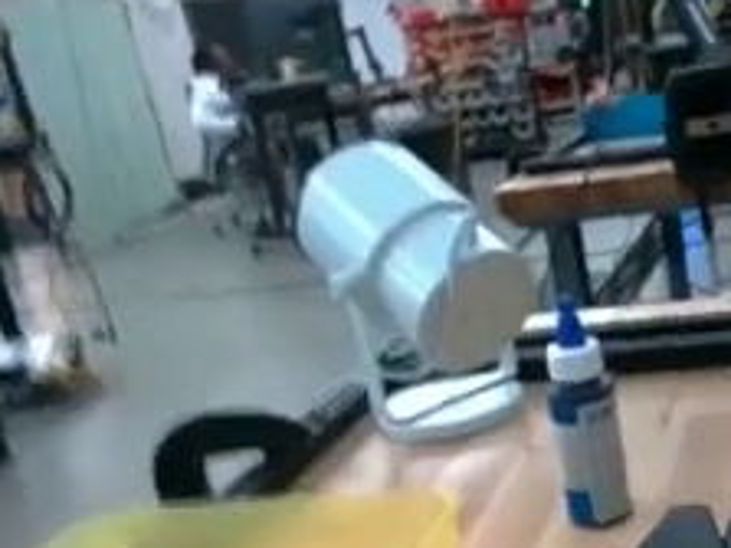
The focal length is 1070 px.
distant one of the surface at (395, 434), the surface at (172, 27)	The surface at (172, 27).
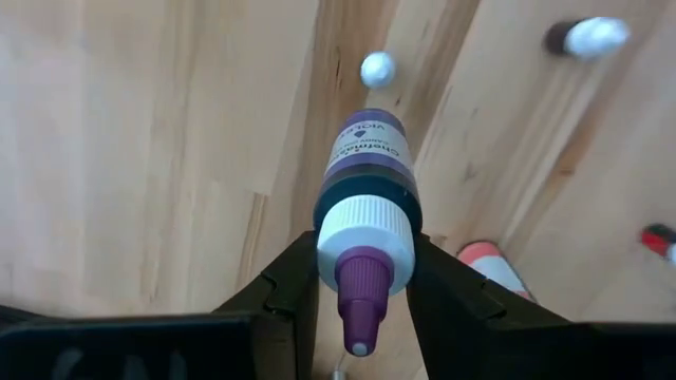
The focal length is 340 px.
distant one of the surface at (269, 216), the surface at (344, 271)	The surface at (269, 216).
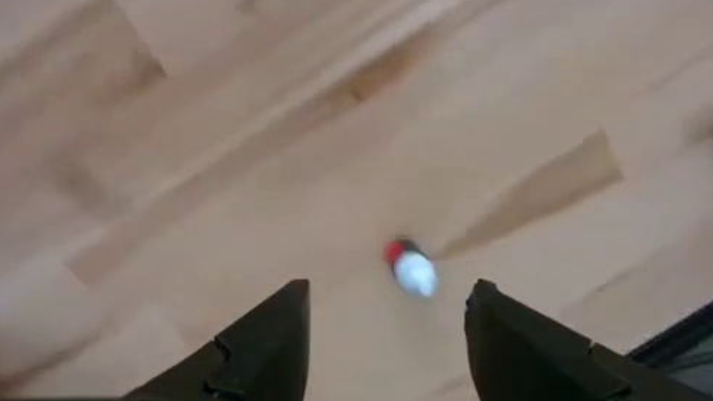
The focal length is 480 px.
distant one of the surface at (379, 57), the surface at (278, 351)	The surface at (379, 57).
